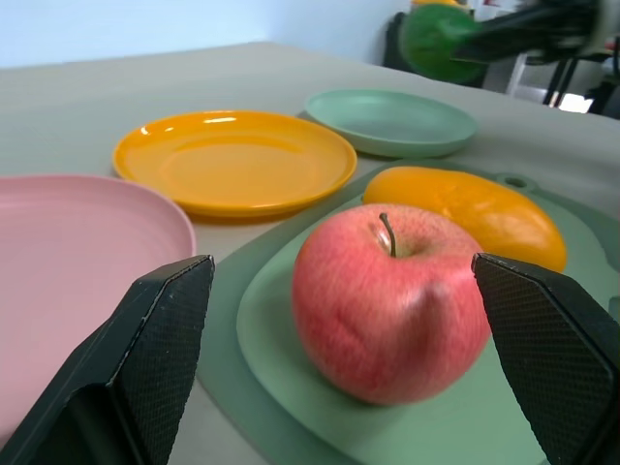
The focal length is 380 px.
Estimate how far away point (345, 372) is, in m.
0.122
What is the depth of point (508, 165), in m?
0.377
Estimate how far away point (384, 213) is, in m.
0.137
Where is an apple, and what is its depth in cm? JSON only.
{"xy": [392, 300], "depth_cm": 11.3}
